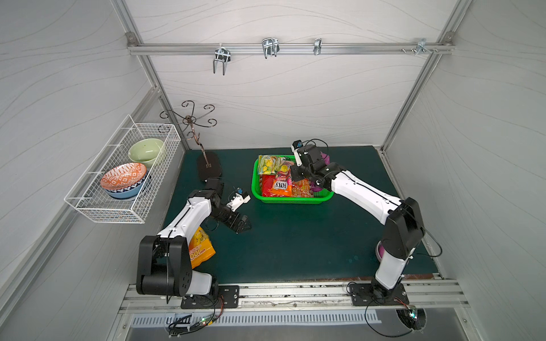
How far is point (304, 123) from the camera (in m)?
1.177
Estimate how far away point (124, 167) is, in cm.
64.6
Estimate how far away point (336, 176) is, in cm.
60.5
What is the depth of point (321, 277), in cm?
79.6
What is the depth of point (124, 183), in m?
0.644
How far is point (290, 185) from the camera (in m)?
0.846
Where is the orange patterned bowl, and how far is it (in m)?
(122, 176), 0.648 m
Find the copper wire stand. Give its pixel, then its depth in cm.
(188, 120), 90.4 cm
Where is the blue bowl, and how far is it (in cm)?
(131, 191), 58.2 cm
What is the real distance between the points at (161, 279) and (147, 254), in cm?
5.9
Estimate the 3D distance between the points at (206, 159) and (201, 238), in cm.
42.0
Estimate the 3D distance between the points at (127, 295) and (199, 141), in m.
0.657
